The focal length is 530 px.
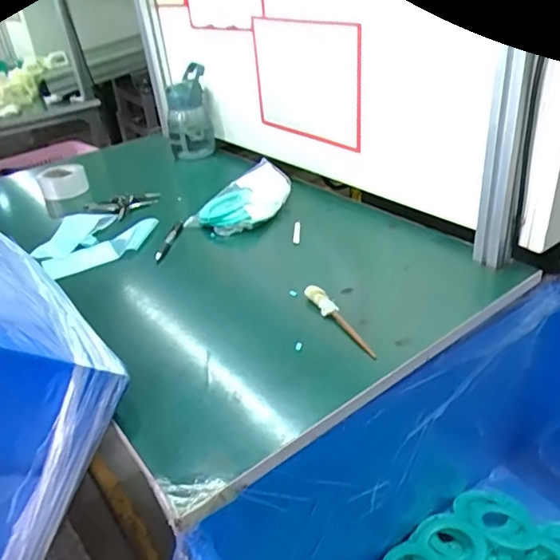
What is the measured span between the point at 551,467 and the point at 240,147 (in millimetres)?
1030

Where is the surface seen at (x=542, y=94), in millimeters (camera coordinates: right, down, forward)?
(336, -238, 681)

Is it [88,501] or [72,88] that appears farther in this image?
[72,88]

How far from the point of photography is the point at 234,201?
3.352ft

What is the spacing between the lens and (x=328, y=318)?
0.74 meters

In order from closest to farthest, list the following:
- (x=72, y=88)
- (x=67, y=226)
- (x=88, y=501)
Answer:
(x=67, y=226)
(x=88, y=501)
(x=72, y=88)

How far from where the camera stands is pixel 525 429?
0.97m

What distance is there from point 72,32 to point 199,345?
6.489ft

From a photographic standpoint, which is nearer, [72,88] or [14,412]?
[14,412]

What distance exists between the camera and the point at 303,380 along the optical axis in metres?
0.64

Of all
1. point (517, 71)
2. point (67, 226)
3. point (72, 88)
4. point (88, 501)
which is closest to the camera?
point (517, 71)

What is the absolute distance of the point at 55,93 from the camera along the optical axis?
2.32 m

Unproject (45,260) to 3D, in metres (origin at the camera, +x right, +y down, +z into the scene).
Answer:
(-0.419, -0.035, 0.948)

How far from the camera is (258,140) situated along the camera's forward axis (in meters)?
1.40

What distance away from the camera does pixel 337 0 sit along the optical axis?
3.725 feet

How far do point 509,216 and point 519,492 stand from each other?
1.818 ft

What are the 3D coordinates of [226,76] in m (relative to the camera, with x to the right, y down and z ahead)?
(-0.134, -0.514, 1.340)

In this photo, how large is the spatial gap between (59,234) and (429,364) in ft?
2.39

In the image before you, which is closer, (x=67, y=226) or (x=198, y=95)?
(x=67, y=226)

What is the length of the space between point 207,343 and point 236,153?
846 mm

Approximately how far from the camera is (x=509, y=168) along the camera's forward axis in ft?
2.39

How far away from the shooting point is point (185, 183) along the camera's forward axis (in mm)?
1344

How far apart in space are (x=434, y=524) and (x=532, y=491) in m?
0.24
